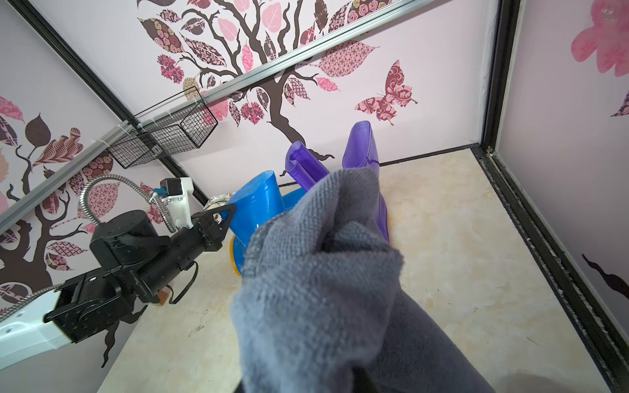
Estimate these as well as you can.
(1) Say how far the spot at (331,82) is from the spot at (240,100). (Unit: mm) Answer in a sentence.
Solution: Going straight from the spot at (331,82) to the spot at (240,100) covers 324 mm.
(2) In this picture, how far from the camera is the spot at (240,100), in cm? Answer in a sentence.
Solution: The distance from the camera to the spot at (240,100) is 78.6 cm.
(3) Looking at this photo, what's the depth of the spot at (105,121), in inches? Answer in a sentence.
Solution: In camera coordinates, the spot at (105,121) has a depth of 32.3 in.
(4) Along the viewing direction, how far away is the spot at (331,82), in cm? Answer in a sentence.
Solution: The depth of the spot at (331,82) is 70.1 cm.
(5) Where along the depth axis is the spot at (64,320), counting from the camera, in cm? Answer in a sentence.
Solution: Relative to the camera, the spot at (64,320) sits at a depth of 28.5 cm.
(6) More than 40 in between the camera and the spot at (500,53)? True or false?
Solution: false
